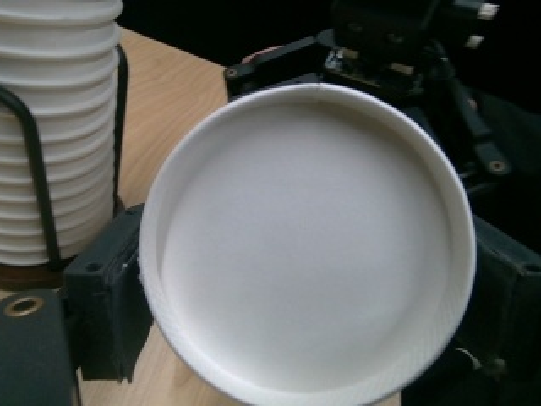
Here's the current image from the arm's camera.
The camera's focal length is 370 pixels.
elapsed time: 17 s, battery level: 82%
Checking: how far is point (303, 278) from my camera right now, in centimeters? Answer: 7.4
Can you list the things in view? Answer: I can see a white paper cup, a stack of white cups in a black wire holder, a light wooden table, black gripper fingers and another black mechanical device.
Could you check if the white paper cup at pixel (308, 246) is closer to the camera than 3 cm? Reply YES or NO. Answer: NO
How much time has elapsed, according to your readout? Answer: The elapsed time is 17 s.
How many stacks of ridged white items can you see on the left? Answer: There is one stack on the left.
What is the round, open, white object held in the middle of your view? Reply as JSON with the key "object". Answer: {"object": "paper cup"}
